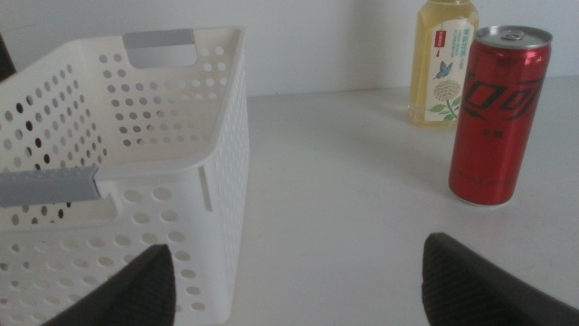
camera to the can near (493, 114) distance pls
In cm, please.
31.8 centimeters from the camera.
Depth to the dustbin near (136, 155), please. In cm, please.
About 48.1 centimeters from the camera.
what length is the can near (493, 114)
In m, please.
Best guess, 0.149 meters.
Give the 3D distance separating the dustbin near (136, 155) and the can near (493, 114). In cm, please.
My estimate is 37.5 centimeters.
